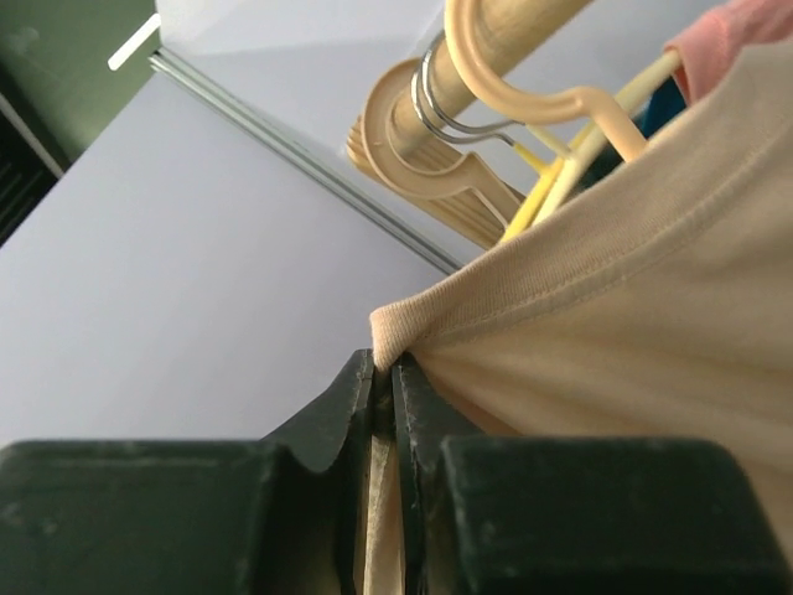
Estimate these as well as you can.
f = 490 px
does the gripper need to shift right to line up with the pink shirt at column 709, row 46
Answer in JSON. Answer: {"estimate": true}
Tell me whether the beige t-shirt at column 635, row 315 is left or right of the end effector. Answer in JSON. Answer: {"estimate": "right"}
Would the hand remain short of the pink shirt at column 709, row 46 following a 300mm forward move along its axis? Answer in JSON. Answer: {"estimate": false}
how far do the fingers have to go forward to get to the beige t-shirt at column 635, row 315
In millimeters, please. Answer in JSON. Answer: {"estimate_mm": 6}
